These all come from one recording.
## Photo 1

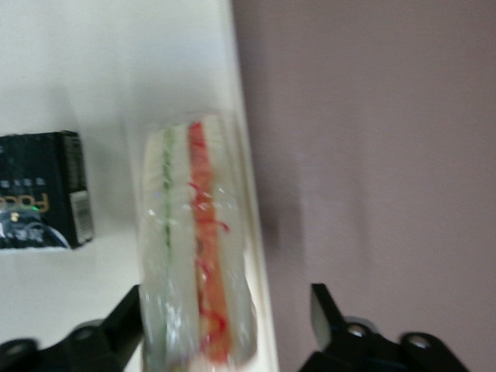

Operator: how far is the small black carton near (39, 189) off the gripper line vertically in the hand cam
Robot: up 4.9 cm
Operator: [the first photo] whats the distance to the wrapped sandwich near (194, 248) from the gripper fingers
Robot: 4.2 cm
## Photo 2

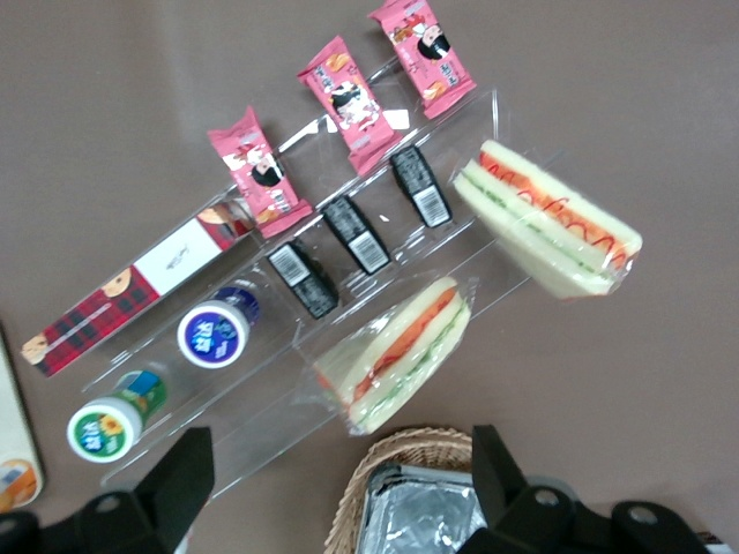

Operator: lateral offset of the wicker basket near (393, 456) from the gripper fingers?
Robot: right 3.1 cm
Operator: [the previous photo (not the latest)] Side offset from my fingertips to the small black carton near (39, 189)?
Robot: left 11.6 cm
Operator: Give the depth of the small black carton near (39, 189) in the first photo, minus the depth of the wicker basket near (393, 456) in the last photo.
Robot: -38.3 cm
